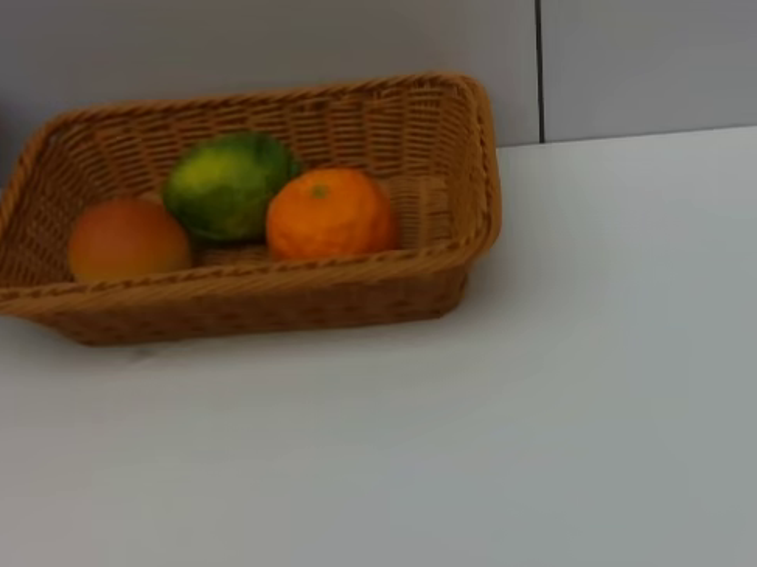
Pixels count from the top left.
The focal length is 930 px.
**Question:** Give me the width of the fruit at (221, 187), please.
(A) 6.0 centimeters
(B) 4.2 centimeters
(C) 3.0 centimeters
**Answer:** (A)

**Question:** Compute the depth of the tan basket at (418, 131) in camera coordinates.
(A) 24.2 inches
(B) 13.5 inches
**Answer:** (A)

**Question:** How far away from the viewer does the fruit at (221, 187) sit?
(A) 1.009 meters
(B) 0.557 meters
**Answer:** (B)

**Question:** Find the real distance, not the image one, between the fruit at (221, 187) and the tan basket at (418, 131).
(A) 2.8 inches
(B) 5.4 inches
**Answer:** (B)

